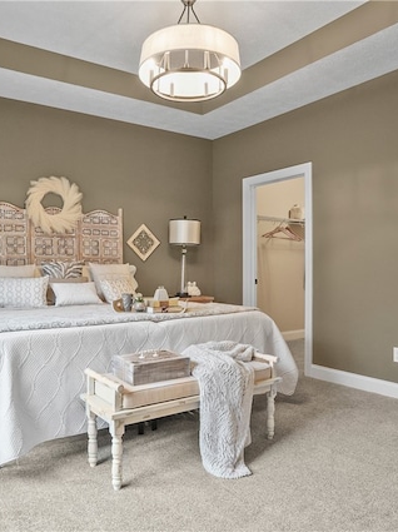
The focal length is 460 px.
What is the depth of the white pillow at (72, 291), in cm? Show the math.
Edges: (51, 291), (95, 291)
Physical size ≈ 40.5 cm
Size in the image = 95 - 51 = 44 px
Distance from the camera = focal length * physical size / size in the image = 460 * 40.5 / 44 = 423.4 cm
